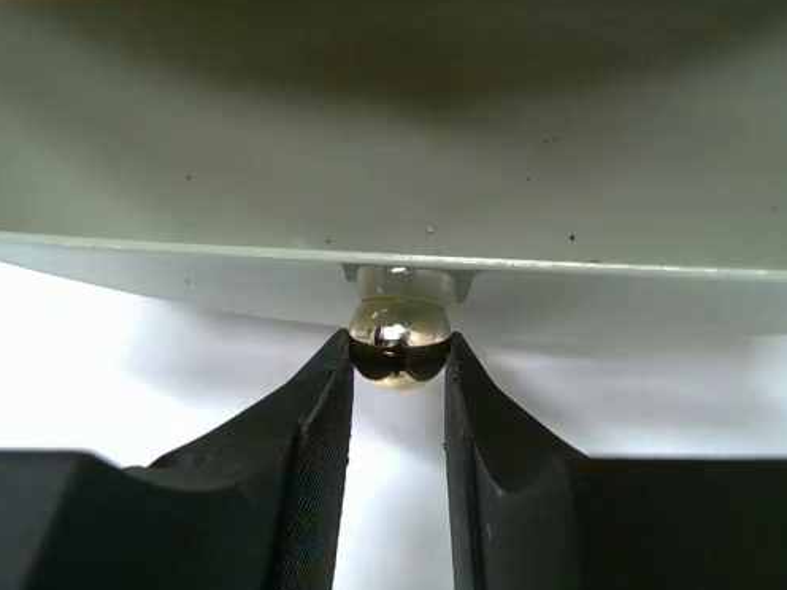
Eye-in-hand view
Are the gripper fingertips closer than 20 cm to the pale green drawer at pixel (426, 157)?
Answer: Yes
